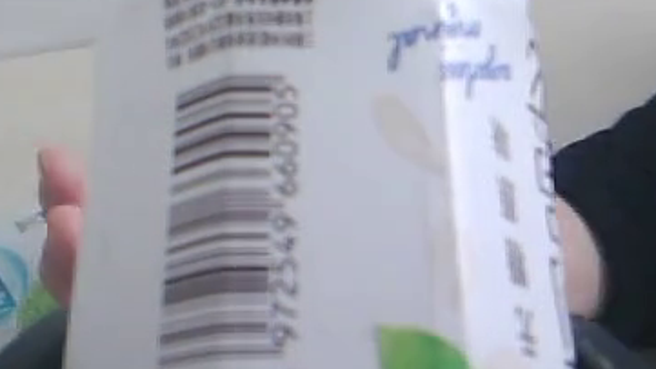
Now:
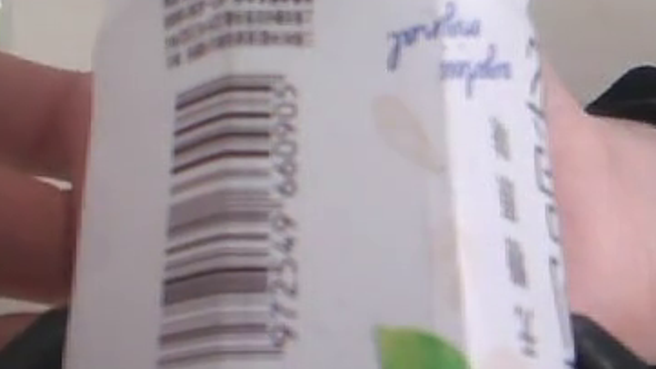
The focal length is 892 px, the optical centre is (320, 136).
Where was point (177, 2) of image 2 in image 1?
moved
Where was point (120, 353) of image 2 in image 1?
moved
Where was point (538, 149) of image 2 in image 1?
moved
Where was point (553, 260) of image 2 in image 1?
moved
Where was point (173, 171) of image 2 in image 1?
moved
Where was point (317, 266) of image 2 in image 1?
moved
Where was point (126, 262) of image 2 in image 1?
moved
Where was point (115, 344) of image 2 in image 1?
moved
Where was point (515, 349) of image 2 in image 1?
moved
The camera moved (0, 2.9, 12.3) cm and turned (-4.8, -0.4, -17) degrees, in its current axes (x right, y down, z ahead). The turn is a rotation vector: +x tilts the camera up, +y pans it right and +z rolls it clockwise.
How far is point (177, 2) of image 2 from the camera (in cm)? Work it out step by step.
Same point in image 1: it moved, so can't triangulate
Depth by eye ≈ 10.5 cm
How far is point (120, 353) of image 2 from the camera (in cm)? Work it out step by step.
Same point in image 1: it moved, so can't triangulate
Depth by eye ≈ 8.9 cm
